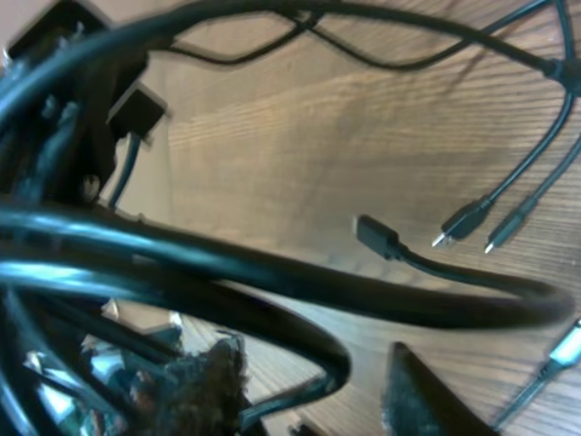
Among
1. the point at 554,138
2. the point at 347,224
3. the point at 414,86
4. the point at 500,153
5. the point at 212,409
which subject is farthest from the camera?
the point at 347,224

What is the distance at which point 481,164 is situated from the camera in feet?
0.794

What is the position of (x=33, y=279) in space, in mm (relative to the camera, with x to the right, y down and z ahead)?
(-46, 11, 74)

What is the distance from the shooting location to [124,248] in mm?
73

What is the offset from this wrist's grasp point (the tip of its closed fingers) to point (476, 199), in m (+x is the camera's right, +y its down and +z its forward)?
(0.114, -0.047, 0.152)

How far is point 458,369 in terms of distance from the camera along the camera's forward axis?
0.891 feet

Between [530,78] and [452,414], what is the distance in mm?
219

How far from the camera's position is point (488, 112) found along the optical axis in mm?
234

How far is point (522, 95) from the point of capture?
0.217 metres

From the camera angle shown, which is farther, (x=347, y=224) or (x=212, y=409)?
(x=347, y=224)

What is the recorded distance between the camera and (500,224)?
235 millimetres

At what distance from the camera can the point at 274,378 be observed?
0.498 metres

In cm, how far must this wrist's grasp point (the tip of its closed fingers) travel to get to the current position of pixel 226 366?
2.6

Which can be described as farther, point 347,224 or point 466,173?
point 347,224

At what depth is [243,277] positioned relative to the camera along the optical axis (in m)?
0.071

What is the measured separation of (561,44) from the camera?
197 millimetres

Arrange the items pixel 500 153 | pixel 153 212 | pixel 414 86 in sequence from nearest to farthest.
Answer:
pixel 500 153
pixel 414 86
pixel 153 212

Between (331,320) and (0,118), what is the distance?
0.342 meters

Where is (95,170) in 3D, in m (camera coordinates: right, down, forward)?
(-0.066, -0.016, 0.138)

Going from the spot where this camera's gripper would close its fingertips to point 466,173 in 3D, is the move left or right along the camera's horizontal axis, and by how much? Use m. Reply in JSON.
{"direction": "right", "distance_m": 0.110}

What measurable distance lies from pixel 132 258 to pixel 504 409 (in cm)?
26.7

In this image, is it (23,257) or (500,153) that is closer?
(23,257)

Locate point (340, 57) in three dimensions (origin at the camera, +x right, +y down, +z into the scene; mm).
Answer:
(45, -140, 340)

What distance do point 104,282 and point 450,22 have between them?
0.265 metres

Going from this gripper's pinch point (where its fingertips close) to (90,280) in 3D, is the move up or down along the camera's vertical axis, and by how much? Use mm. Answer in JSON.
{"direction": "up", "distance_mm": 23}

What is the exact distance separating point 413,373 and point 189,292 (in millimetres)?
44

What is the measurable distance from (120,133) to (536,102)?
0.721ft
